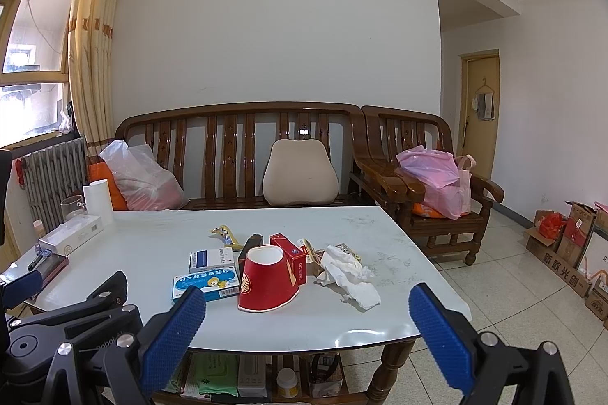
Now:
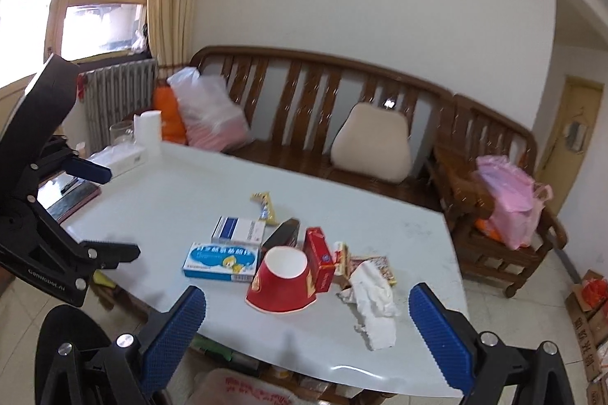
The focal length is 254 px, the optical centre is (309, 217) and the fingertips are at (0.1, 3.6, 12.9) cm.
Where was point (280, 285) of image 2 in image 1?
[267, 275]
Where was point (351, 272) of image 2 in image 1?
[320, 260]
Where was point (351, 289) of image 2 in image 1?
[325, 271]
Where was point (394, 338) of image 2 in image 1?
[378, 297]
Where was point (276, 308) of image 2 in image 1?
[268, 305]
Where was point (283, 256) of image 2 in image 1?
[261, 251]
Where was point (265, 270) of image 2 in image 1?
[250, 264]
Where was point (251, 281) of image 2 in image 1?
[238, 289]
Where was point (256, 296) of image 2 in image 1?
[247, 298]
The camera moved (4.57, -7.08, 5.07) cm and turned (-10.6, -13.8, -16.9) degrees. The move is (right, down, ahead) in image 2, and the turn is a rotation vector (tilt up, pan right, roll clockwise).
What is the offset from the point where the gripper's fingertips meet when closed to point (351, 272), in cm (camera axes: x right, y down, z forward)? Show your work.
In image 1: (320, 260)
Lens distortion: small
With the camera's turn undone = (320, 260) rotated by (10.6, 13.8, 16.9) degrees = (375, 224)
Disparity in y = 224 − 272 = -48 px
Pixels from centre = 224 − 217 = 7 px
Depth = (focal length × move down − pixels from centre × move ahead) / disparity = (254 × (-7.08) − 7 × 5.07) / (-48) = (-1798.32 − 35.49) / (-48) = -1833.81 / (-48) = 38.2 cm
Right of the camera ≈ 6.5 cm
Down from the camera ≈ 8.5 cm
From the fingertips = (right, down, depth) − fingertips = (6.5, 8.5, 38.2) − (0.1, 3.6, 12.9) = (6.4, 4.9, 25.3) cm
Between the fingers? no
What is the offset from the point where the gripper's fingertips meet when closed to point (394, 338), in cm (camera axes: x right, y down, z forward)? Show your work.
In image 1: (378, 297)
Lens distortion: too large to triangulate
Depth by eye ≈ 30.2 cm
Right of the camera ≈ 11.6 cm
Down from the camera ≈ 16.5 cm
From the fingertips = (right, down, depth) − fingertips = (11.6, 16.5, 30.2) − (0.1, 3.6, 12.9) = (11.5, 12.9, 17.3) cm
Between the fingers? no
